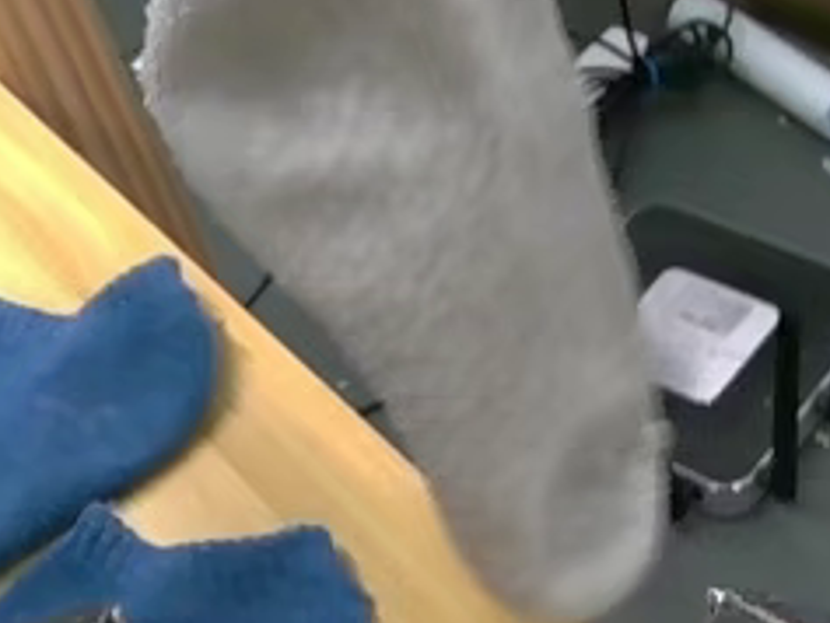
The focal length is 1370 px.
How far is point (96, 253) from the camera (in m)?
0.412
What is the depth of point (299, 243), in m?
0.222
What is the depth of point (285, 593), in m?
0.315
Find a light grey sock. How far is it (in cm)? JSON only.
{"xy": [358, 68], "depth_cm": 20.6}
